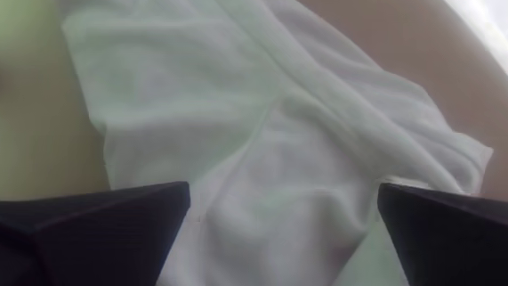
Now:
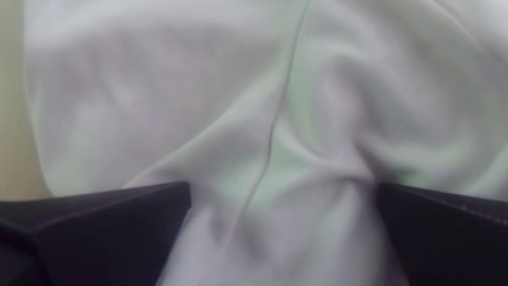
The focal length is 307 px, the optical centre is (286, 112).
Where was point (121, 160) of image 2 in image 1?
hidden
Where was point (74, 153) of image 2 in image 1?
hidden
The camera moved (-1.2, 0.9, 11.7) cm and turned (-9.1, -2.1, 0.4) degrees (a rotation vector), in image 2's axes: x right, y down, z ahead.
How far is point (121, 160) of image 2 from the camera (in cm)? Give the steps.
Same point in image 1: hidden, so can't triangulate
Depth by eye ≈ 11.2 cm
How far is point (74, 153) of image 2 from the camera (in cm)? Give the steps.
Same point in image 1: hidden, so can't triangulate
Depth by eye ≈ 11.2 cm
